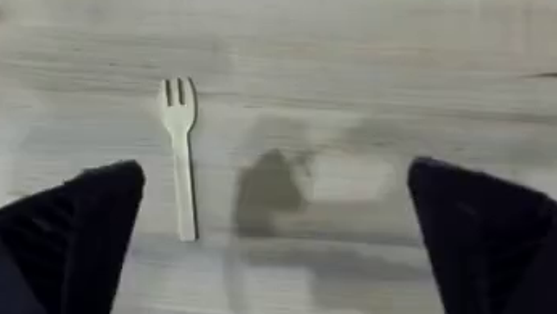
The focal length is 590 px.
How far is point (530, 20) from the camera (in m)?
0.391
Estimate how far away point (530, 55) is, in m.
0.390
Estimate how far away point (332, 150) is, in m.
0.399
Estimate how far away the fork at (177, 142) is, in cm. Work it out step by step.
Real size: about 10.9 cm
Endpoints: (177, 78), (179, 237)
Size in pixels = sqrt((179 - 177)^2 + (237 - 78)^2) = 159 px
Depth = focal length * real size / size in pixels = 590 * 10.9 / 159 = 40.4 cm
